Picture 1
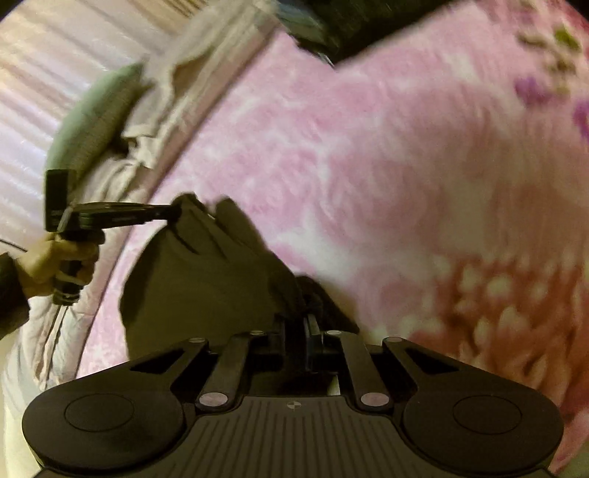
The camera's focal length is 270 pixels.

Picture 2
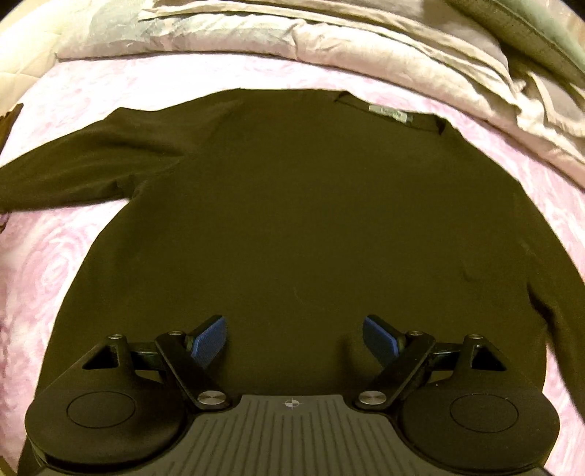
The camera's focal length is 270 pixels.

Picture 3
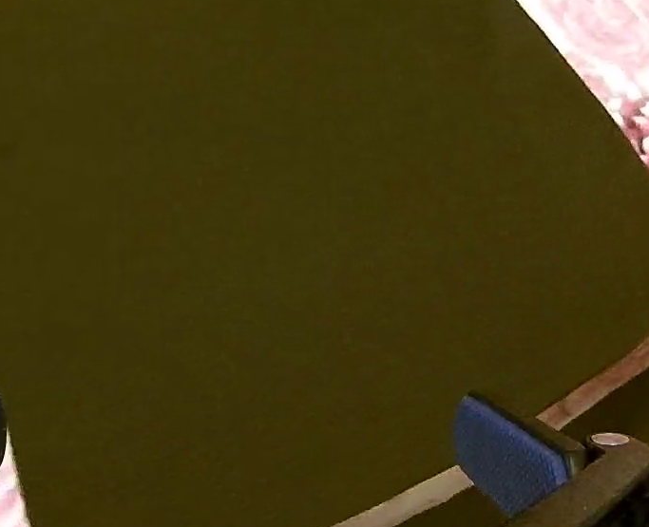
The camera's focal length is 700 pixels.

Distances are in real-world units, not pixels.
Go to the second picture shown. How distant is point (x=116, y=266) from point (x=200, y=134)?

Somewhere around 17.2 cm.

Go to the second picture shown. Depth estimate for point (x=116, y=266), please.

19.8 cm from the camera.

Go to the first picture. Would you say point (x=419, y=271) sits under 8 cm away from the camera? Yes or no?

no

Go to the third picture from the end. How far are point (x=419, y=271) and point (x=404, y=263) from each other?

Looks like 1.5 cm.

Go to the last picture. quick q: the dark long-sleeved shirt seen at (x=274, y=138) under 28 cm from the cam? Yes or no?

no

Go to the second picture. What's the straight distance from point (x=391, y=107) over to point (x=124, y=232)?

Roughly 37.9 cm.

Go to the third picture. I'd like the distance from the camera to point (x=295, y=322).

Depth: 40.2 cm.

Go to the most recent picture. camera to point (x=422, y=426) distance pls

Maybe 38.6 cm.

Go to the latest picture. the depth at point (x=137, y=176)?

Its depth is about 43.5 cm.

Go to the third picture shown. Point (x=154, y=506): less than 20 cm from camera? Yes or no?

no

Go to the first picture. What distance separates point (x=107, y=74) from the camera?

I'd say 44.4 cm.

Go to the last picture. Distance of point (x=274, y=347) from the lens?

Point (x=274, y=347) sits about 39.4 cm away.

